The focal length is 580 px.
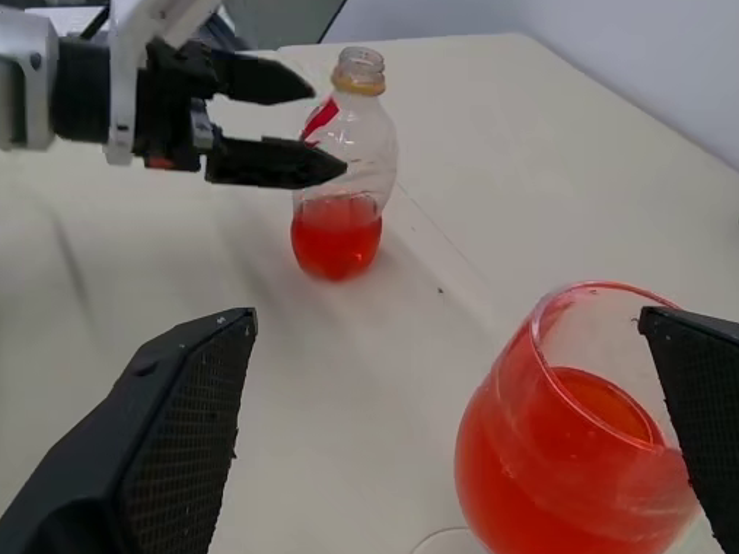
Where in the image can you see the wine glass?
(573, 459)

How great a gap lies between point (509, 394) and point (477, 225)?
0.33 meters

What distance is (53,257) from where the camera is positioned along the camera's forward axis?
382 millimetres

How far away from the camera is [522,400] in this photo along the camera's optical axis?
151 millimetres

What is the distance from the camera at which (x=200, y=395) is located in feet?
0.26

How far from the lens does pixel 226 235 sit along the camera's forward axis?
42.0cm

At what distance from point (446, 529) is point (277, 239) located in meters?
0.23

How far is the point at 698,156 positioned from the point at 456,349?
17.40 inches

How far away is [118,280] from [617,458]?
1.077 feet

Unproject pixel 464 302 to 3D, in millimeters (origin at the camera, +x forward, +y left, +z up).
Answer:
(404, -68, -18)

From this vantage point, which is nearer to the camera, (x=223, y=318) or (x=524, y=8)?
(x=223, y=318)

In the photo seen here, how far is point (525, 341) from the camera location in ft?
0.52

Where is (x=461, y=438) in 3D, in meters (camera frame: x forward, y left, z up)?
(0.184, -0.030, -0.052)

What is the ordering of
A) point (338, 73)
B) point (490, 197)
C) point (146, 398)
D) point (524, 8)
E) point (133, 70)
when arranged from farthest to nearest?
point (524, 8), point (490, 197), point (338, 73), point (133, 70), point (146, 398)

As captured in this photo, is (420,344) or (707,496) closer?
(707,496)

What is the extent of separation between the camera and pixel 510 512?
0.16 m

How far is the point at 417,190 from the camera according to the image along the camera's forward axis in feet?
1.63

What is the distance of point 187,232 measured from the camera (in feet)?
1.37
